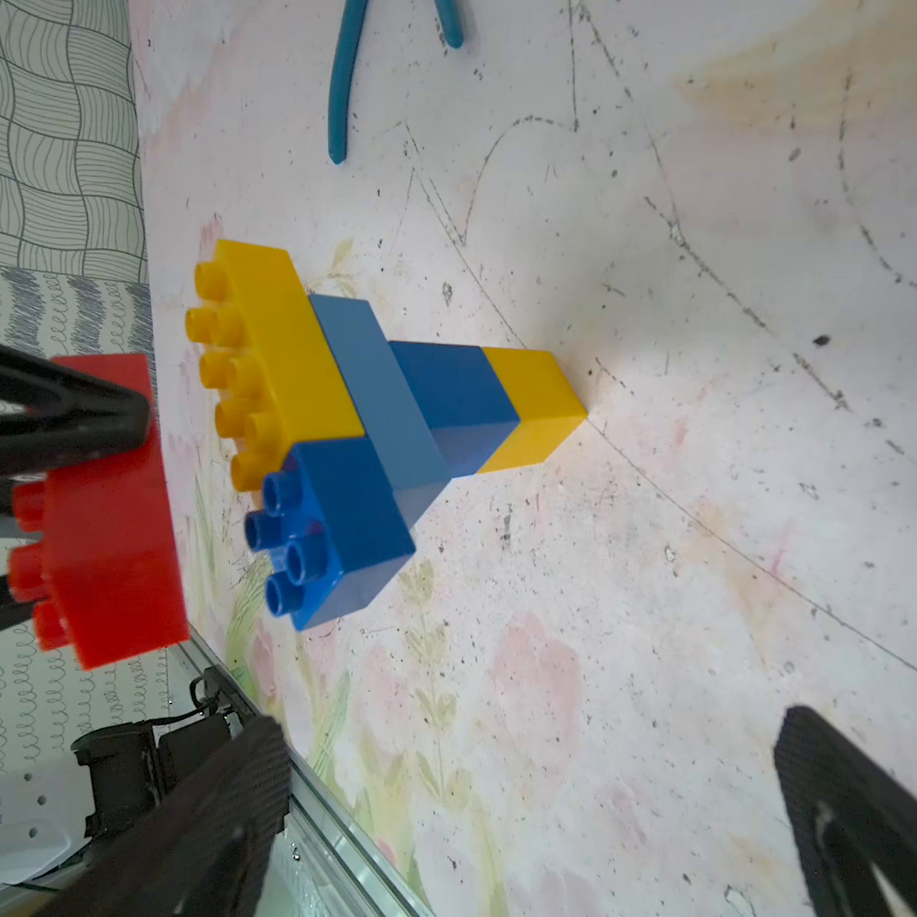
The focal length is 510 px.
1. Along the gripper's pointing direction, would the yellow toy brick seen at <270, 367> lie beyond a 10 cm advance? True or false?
false
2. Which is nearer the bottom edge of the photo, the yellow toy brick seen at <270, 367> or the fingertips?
the fingertips
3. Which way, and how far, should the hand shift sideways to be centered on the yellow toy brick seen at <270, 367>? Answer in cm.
left by 6.4
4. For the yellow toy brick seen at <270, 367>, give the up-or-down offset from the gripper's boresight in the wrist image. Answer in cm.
up by 4.8
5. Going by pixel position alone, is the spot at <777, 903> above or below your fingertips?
below
